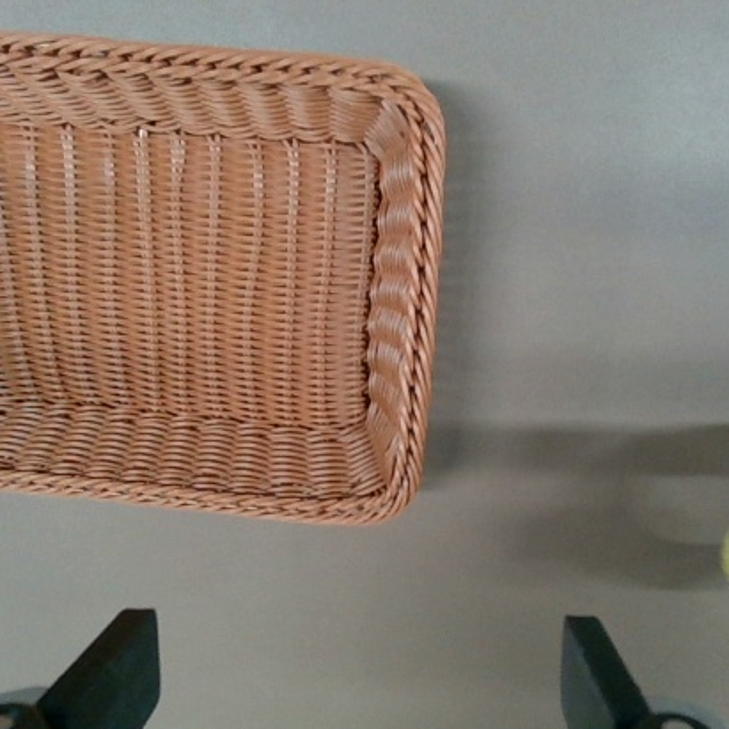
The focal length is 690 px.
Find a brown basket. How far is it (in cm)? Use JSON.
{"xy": [137, 270], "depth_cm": 41.6}
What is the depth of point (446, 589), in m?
0.49
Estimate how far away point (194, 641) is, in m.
0.52
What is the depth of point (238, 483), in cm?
41.2
